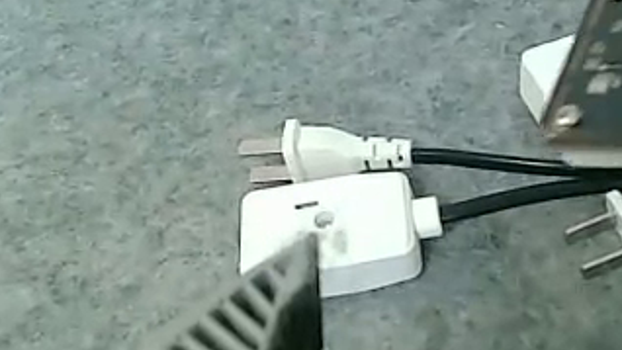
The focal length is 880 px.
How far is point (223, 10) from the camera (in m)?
0.328
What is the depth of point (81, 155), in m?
0.297
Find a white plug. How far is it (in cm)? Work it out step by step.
Location: (368, 221)
Endpoints: (240, 252), (439, 219)
Span in the image = √((439 − 240)² + (252 − 219)²) = 202 px
True span ≈ 5.5 cm
Depth = focal length × true span ÷ span in the image = 880 × 5.5 ÷ 202 = 24.0 cm
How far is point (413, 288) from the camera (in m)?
0.246
